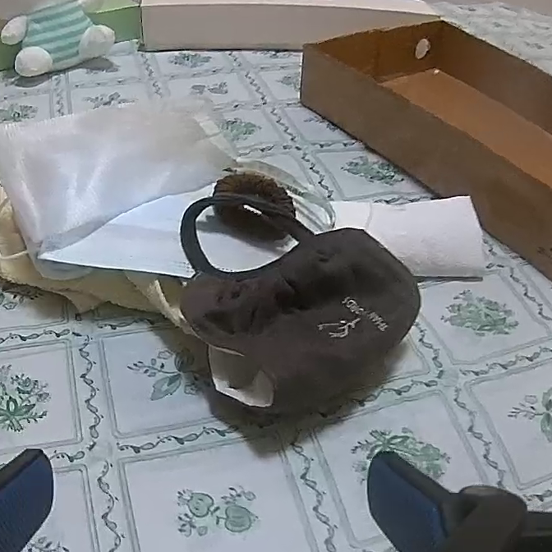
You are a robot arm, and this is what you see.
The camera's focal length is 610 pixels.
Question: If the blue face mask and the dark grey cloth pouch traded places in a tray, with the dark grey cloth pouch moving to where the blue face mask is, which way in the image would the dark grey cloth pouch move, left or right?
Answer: Left

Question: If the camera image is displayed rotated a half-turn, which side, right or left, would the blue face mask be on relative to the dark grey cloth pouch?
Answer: Right

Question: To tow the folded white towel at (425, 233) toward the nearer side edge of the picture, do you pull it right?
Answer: Yes

